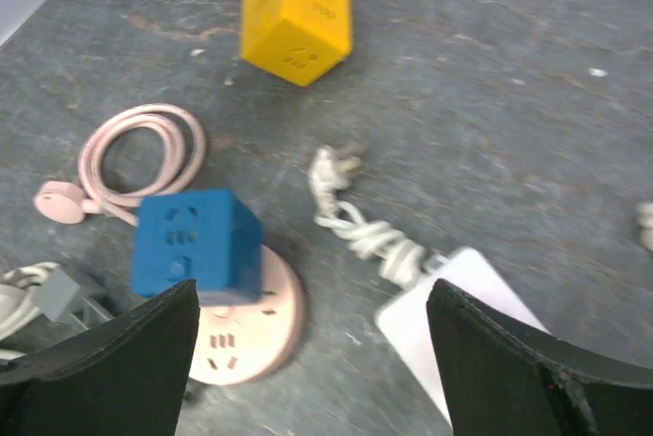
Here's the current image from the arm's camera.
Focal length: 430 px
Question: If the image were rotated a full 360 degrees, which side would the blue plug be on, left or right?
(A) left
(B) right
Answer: A

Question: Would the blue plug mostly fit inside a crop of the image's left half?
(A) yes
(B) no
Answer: A

